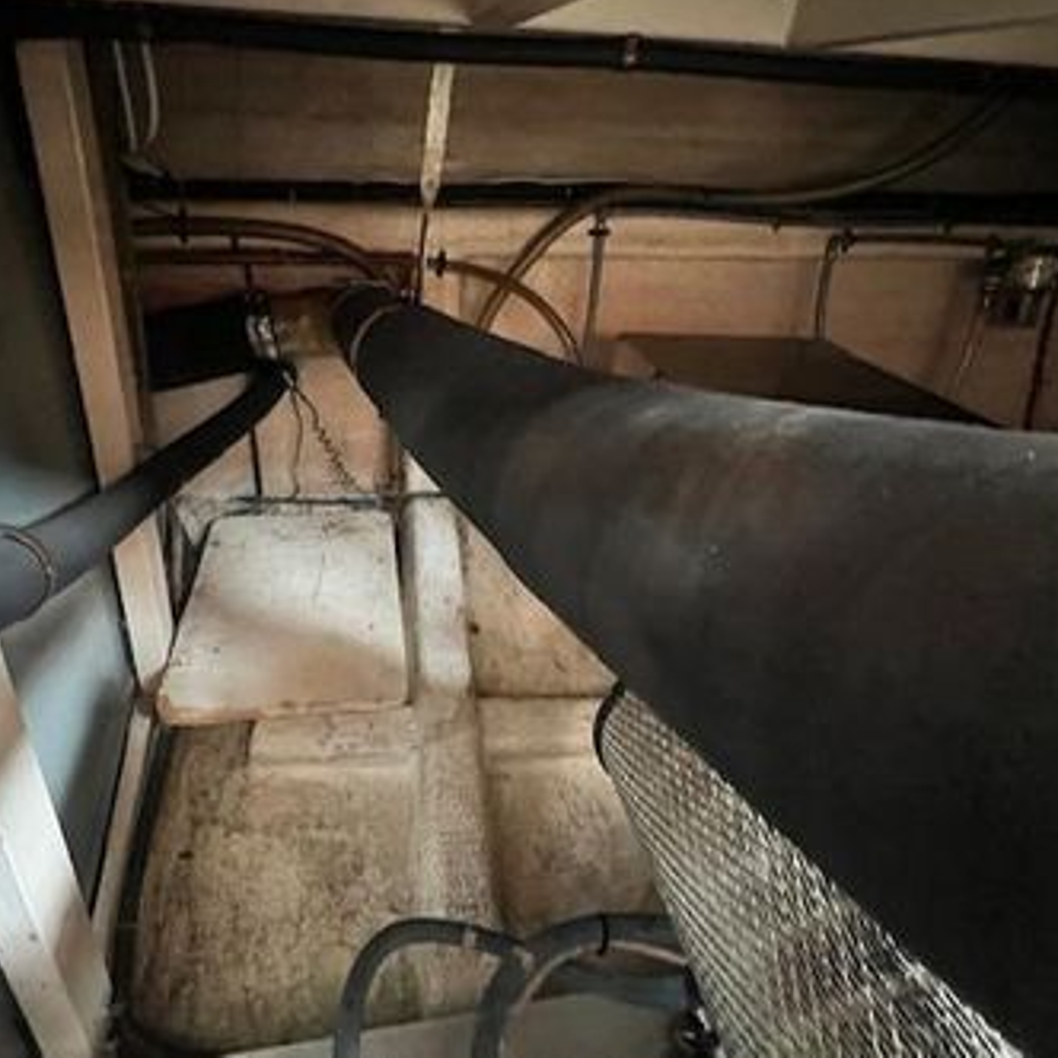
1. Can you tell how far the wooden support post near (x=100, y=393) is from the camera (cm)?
88.7 cm
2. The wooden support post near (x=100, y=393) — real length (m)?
0.850 m
